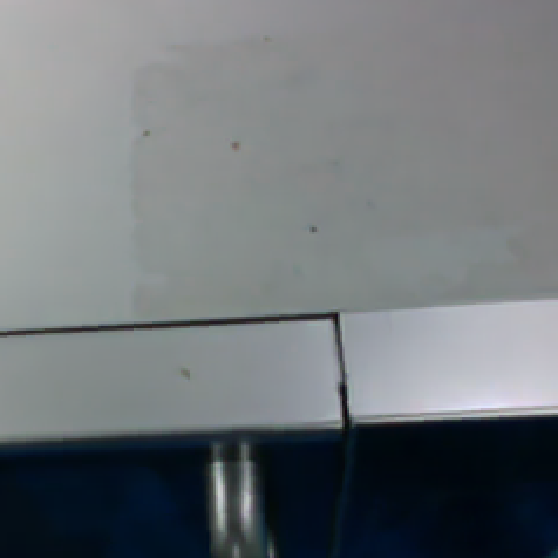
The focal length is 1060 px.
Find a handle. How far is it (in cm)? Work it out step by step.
Location: (240, 524)
Edge pixels: (210, 530), (265, 522)
Apparent span = √((265 − 210)² + (530 − 522)²) = 56 px
Actual span ≈ 1.3 cm
Distance = focal length × actual span / apparent span = 1060 × 1.3 / 56 = 24.6 cm
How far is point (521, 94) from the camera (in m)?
0.227
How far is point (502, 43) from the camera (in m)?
0.232
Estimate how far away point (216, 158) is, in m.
0.229
